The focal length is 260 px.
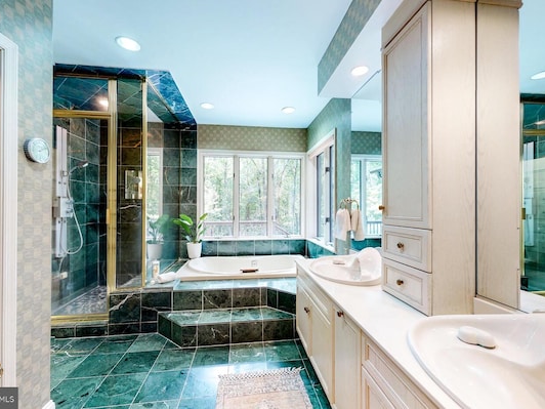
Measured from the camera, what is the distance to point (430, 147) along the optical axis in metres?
1.08

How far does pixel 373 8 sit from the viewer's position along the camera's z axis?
135cm

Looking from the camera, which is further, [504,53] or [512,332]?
[504,53]

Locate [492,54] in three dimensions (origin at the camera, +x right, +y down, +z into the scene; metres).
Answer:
(0.93, -0.63, 1.05)

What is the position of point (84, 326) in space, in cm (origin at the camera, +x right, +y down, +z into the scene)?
(-183, 119, 256)

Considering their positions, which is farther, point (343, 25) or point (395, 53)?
point (343, 25)

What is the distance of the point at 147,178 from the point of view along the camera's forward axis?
2809 millimetres

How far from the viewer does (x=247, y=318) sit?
8.07ft

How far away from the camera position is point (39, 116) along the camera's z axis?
1453 mm

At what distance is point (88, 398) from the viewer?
176cm

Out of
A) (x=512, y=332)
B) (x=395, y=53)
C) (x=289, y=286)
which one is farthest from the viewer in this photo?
(x=289, y=286)

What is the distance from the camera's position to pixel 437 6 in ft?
3.51

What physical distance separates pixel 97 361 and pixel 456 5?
10.8 ft

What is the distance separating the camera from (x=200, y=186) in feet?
13.4

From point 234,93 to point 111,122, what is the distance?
1.32 metres

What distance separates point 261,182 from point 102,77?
240 cm

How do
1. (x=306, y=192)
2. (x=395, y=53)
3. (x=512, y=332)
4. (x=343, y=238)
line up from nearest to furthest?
(x=512, y=332)
(x=395, y=53)
(x=343, y=238)
(x=306, y=192)

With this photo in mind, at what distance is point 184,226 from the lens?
3.86 m

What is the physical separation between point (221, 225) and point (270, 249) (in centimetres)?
89

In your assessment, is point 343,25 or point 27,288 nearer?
point 27,288

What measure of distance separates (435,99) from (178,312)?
273 cm

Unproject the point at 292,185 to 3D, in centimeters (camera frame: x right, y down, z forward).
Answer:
(34, -32, 426)

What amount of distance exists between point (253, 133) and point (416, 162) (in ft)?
10.8
